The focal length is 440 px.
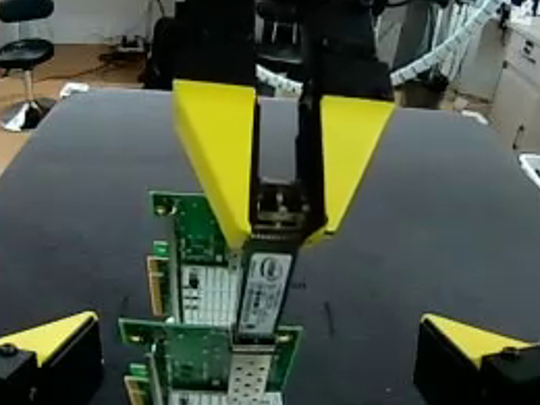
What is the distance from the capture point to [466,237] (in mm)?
437

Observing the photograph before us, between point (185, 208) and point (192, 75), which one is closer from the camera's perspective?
point (192, 75)

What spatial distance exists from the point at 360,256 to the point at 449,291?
0.302 ft

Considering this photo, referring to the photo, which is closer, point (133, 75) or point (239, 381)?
point (239, 381)

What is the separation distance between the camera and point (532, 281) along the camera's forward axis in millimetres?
390

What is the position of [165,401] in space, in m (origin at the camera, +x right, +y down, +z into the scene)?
(-0.044, 0.087, 0.172)

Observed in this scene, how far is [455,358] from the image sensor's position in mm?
87

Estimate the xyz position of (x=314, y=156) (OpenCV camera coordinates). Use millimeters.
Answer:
(14, -14, 132)

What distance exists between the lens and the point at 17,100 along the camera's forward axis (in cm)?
216.7

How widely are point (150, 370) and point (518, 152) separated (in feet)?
6.754

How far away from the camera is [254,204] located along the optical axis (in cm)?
12.2

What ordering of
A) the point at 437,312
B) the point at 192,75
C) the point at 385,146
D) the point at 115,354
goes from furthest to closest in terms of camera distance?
the point at 385,146, the point at 437,312, the point at 115,354, the point at 192,75

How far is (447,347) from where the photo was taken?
0.092 meters

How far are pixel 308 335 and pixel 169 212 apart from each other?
17.1 cm

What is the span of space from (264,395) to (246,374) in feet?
0.070

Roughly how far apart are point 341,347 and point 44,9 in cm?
220.0

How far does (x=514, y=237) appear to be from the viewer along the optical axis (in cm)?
44.3

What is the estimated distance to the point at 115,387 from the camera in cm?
27.2

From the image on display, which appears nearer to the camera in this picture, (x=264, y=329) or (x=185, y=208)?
(x=264, y=329)

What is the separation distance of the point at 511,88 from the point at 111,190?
1.982 m

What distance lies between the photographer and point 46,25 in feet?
8.847

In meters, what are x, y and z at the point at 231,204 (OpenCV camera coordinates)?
(-0.010, 0.001, 0.118)

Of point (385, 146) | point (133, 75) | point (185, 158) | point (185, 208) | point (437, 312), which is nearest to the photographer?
point (185, 208)
